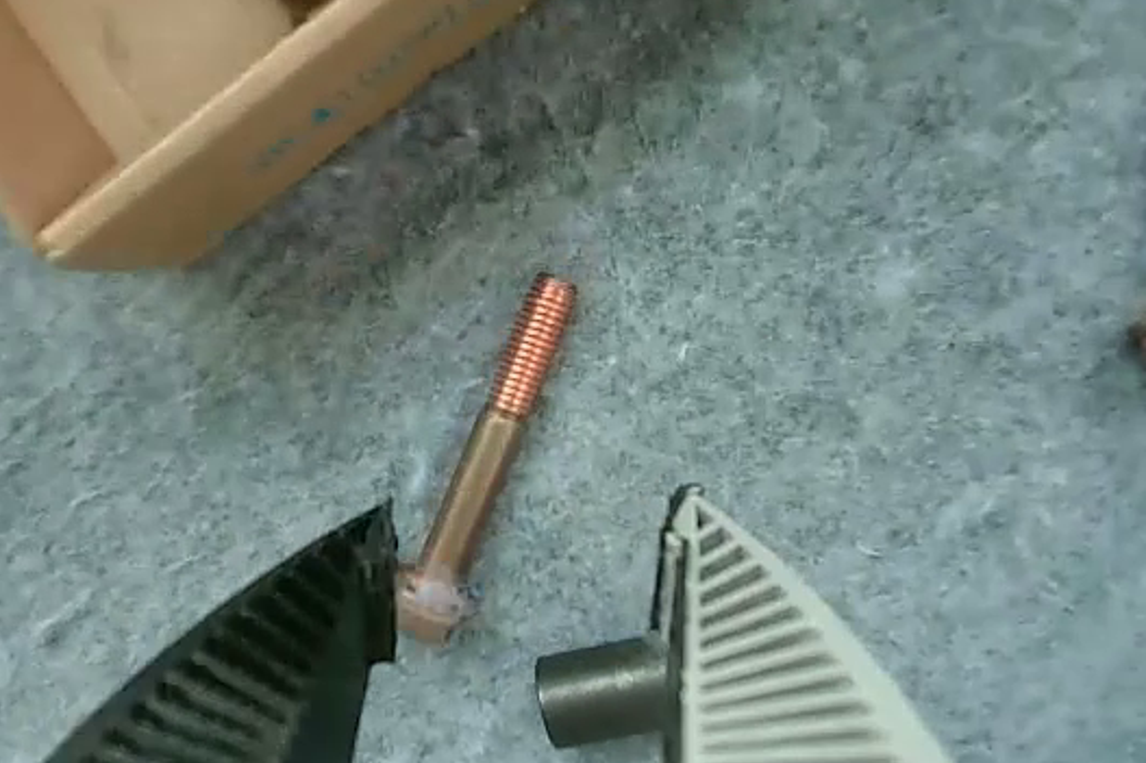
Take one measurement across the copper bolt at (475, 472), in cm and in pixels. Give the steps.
True size ≈ 7.4 cm
Endpoints: (416, 638), (547, 274)
Size in the image = √((547 − 416)² + (638 − 274)²) = 387 px
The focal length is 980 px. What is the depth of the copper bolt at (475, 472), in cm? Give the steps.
Distance from the camera = focal length × true size ÷ size in the image = 980 × 7.4 ÷ 387 = 18.7 cm
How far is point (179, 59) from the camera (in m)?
0.201
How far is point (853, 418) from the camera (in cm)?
18.4
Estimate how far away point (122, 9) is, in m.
0.202
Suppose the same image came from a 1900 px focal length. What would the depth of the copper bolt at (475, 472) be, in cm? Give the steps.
Distance from the camera = focal length × true size ÷ size in the image = 1900 × 7.4 ÷ 387 = 36.3 cm
